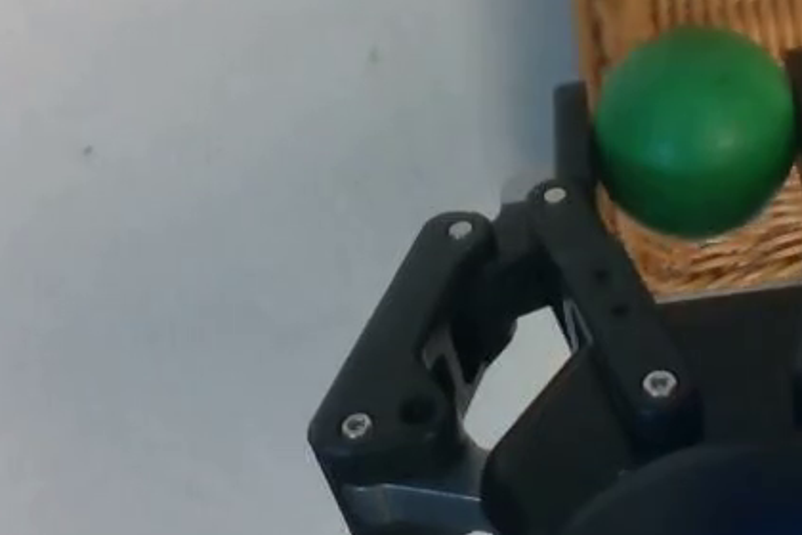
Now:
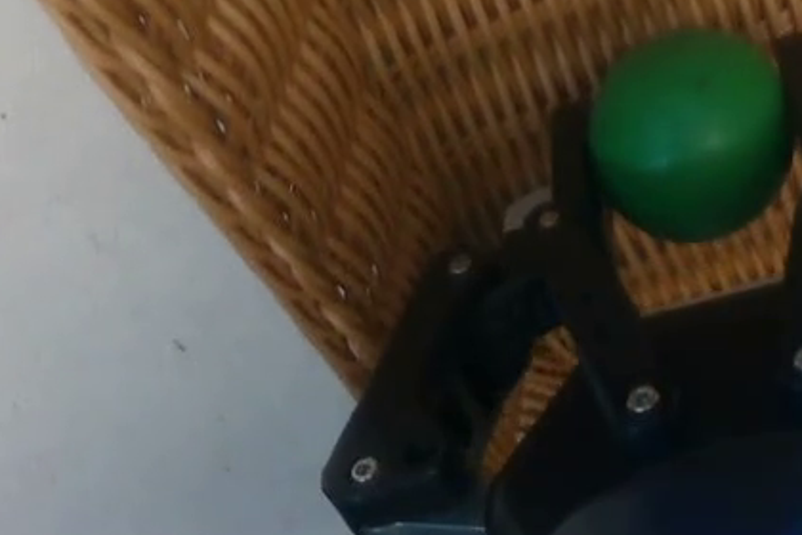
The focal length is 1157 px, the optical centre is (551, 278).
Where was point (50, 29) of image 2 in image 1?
out of view
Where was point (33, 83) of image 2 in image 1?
out of view
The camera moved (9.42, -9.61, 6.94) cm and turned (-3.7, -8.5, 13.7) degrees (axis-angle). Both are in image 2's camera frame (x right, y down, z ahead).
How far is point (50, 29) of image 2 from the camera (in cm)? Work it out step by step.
Match in image 1: out of view, so can't triangulate
Estimated depth ≈ 28.0 cm
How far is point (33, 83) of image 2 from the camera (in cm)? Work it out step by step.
Match in image 1: out of view, so can't triangulate
Estimated depth ≈ 28.9 cm
